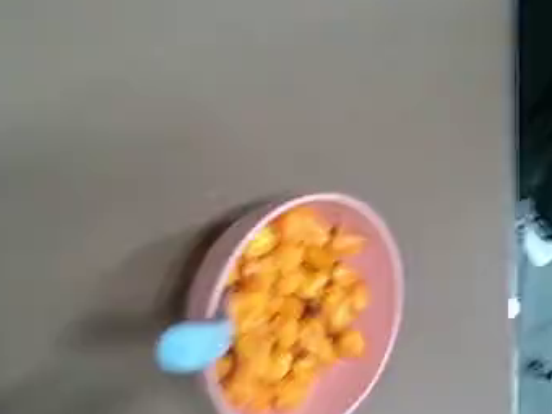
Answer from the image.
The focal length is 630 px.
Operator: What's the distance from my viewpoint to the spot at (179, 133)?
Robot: 328 millimeters
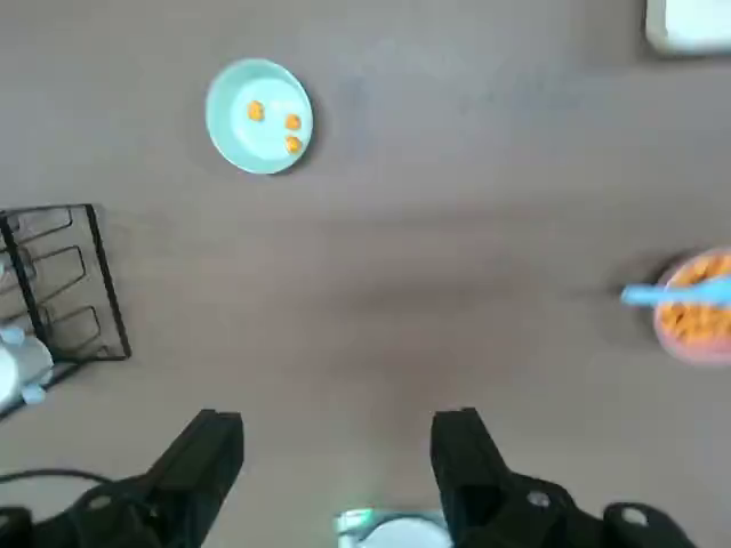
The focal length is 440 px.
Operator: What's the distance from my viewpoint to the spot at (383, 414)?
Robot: 643 millimeters
